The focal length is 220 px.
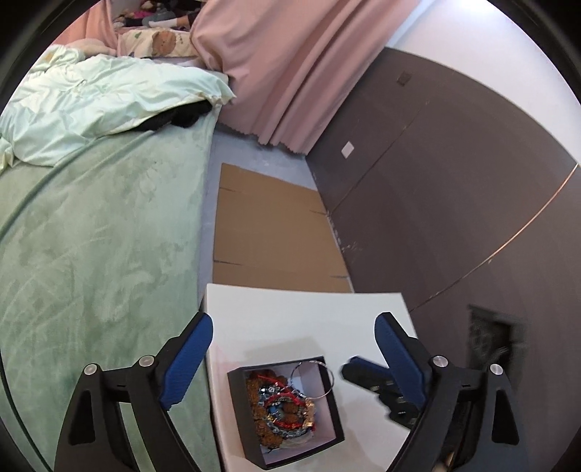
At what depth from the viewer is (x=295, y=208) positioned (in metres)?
1.271

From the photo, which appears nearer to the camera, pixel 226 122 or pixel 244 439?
pixel 244 439

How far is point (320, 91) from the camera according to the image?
3.986 feet

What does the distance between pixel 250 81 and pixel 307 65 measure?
1.209 feet

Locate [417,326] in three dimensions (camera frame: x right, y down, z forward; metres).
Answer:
(0.499, 0.293, 0.759)

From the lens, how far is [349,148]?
4.182 feet

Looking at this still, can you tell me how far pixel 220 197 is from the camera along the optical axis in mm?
1039

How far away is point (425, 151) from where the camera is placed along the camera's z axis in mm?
807

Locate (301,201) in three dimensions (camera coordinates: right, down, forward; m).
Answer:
(0.054, -0.312, 1.347)

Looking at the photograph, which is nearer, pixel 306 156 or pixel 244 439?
pixel 244 439

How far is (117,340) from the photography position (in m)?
0.184

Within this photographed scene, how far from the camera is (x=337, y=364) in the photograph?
31.5cm

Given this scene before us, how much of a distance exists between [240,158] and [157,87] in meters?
0.943

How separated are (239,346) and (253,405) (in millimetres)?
89

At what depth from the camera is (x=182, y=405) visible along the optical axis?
185 millimetres

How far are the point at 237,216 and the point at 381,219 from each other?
0.689 m

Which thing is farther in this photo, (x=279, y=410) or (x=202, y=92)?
(x=202, y=92)

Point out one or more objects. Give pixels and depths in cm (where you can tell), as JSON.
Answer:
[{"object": "large wire hoop", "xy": [311, 380]}, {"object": "bed", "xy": [91, 254]}, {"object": "open black jewelry box", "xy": [329, 398], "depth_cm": 22.2}]
